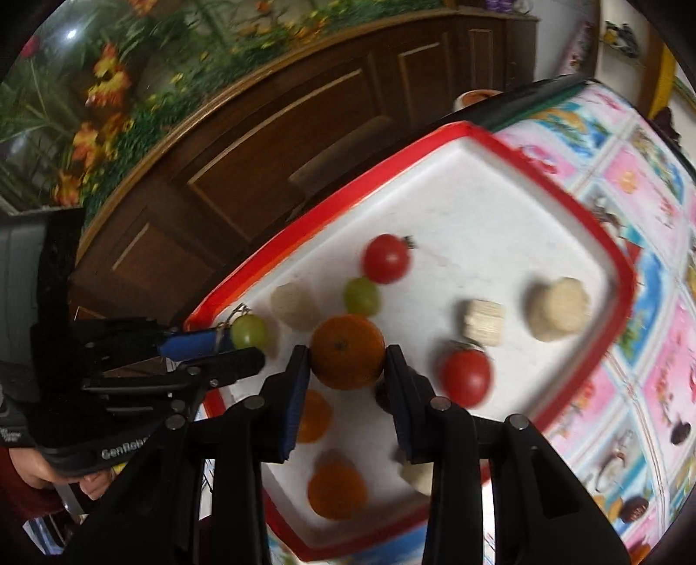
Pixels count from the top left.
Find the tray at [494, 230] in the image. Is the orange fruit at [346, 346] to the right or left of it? left
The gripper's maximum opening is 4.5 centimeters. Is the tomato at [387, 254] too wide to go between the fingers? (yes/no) no
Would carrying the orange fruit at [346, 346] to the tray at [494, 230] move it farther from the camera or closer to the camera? farther
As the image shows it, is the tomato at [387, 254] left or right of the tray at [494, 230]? left
